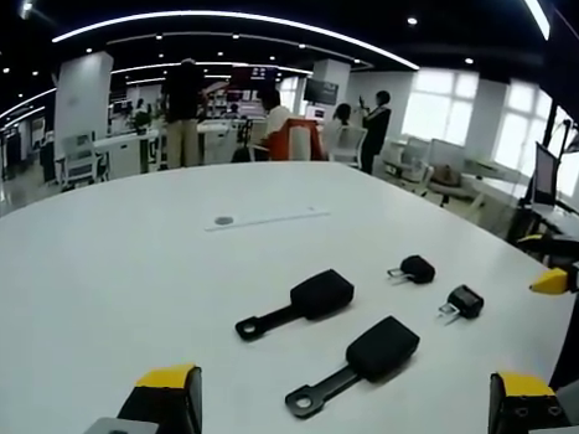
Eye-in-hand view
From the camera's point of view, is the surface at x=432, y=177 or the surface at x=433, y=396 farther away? It would be the surface at x=432, y=177.
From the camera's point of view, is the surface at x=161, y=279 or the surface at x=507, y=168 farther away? It would be the surface at x=507, y=168.
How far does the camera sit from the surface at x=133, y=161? The camera is 2.93m from the surface at x=133, y=161.
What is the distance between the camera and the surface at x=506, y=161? I'd estimate 3.36m.
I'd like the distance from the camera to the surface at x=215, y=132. Around 3.36m.
